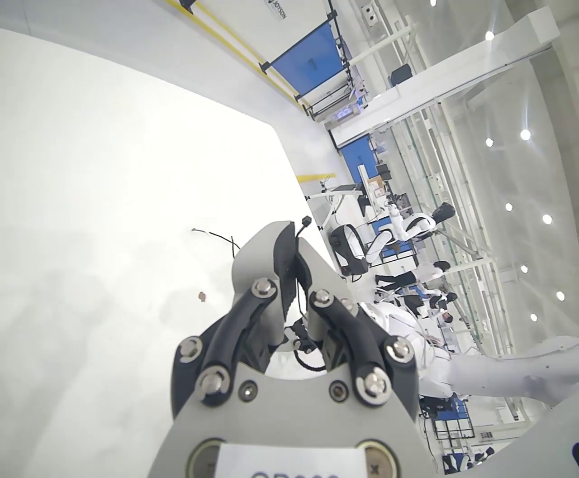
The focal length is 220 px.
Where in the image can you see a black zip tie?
(306, 221)

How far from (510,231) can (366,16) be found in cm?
525.7

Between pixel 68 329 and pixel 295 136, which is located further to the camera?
pixel 295 136

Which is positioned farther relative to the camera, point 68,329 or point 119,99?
point 119,99

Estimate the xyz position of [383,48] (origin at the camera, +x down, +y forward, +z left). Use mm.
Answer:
(-3770, 4050, -1755)

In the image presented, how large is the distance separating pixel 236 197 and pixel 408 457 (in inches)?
17.41

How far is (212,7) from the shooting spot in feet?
5.810

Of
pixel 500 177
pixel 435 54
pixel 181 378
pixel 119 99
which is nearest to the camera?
pixel 181 378

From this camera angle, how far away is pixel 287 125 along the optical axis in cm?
313.1

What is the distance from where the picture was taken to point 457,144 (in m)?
4.363

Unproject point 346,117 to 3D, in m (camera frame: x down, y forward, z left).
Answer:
(-2.632, 4.643, -1.124)

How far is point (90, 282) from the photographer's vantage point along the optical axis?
196 millimetres

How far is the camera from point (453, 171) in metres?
4.765

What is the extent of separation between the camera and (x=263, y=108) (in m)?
2.579

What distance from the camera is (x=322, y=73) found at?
3.422 m

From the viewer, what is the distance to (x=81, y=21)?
2.899ft

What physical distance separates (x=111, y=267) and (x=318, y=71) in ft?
13.685

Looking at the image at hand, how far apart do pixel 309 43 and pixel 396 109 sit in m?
2.077
